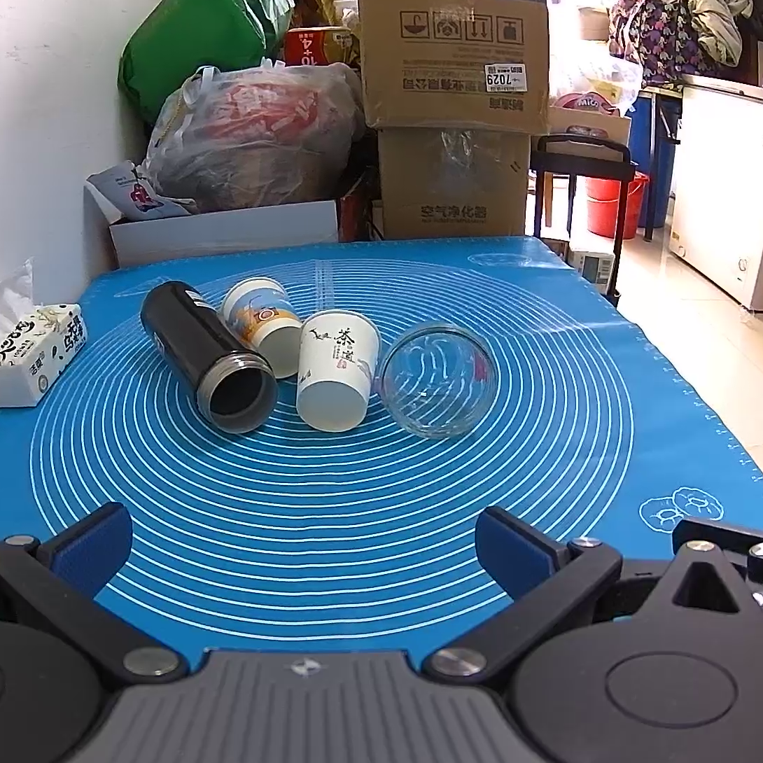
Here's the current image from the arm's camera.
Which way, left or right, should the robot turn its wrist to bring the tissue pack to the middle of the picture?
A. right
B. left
B
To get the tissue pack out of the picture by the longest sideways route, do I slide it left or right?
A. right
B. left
A
